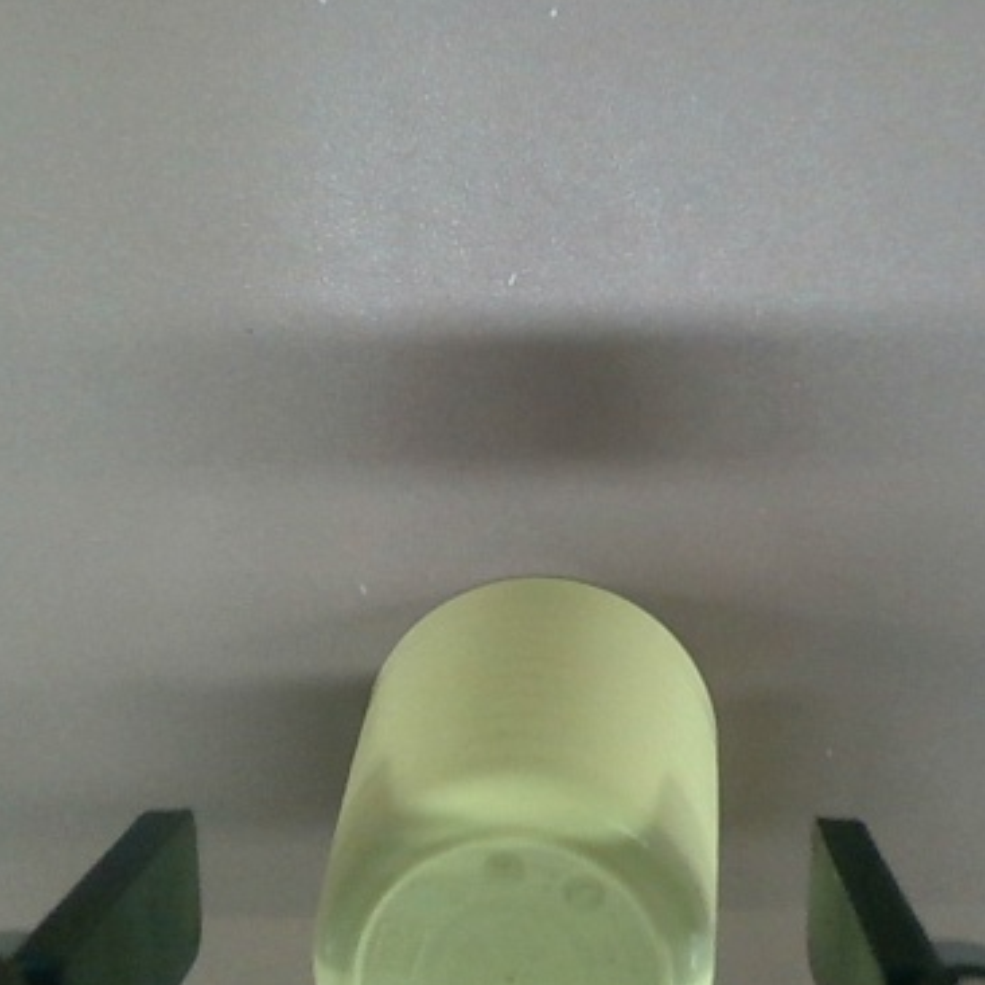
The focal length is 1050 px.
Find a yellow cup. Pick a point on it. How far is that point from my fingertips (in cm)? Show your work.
Where the fingertips would meet: at (514, 843), depth ≈ 16.4 cm
Yellow cup: at (512, 951), depth ≈ 13.9 cm
Ahead = object depth − fingertip depth = 13.9 − 16.4 = -2.5 cm
Right of the fingertips ≈ 0.1 cm
Down from the fingertips ≈ 0.6 cm
Distance = √(ahead² + right² + down²) = √((-2.5)² + 0.1² + 0.6²) = 2.6 cm
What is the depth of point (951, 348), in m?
0.212
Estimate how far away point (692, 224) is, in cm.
21.0
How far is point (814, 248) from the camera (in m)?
0.210
